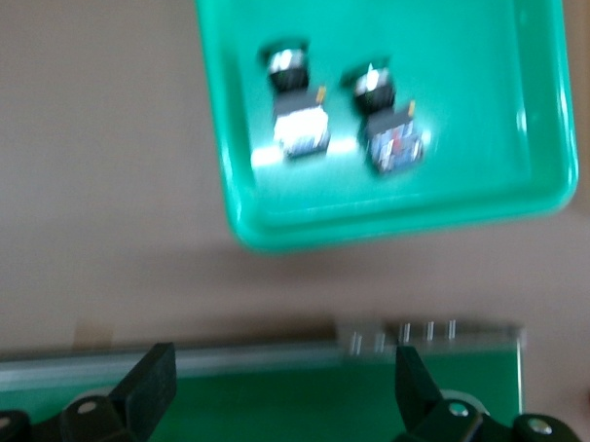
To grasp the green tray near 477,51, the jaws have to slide right.
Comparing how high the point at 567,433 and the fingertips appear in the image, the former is lower.
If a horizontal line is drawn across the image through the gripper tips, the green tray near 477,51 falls above it.
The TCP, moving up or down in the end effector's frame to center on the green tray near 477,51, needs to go 17.3 centimeters up.
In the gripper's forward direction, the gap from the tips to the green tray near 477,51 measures 14.2 centimeters.
